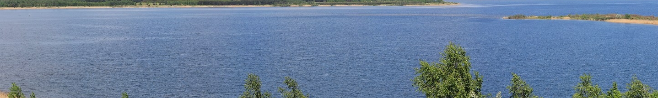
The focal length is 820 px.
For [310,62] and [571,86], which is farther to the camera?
[310,62]

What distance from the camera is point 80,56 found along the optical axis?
257 feet

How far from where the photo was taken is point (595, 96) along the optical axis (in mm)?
33187

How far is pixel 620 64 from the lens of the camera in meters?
64.8

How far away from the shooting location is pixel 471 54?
78.1 metres

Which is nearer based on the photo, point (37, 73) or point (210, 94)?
point (210, 94)

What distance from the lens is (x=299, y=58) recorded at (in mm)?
73791

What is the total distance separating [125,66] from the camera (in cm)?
6794

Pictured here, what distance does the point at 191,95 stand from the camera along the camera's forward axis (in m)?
49.7

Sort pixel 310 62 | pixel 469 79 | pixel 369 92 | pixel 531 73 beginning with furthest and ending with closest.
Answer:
pixel 310 62 → pixel 531 73 → pixel 369 92 → pixel 469 79

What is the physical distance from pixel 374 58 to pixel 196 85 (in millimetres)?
21576

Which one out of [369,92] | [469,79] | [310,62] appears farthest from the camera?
[310,62]

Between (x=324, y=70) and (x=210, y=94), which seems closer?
(x=210, y=94)

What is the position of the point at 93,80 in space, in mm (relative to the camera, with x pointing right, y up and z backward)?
(-16581, -2227, -58956)

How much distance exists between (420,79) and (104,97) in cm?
3122

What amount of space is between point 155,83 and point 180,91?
4.57 meters

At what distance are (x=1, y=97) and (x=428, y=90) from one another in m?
35.7

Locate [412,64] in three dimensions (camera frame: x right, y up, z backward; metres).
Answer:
(6.82, -1.30, -66.03)

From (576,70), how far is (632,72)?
401 cm

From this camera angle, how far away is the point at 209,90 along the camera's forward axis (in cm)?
5189

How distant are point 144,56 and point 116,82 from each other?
20.3 metres

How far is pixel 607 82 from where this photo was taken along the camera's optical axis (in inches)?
2105

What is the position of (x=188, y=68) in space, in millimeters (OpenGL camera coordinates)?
(-11068, -1519, -65603)
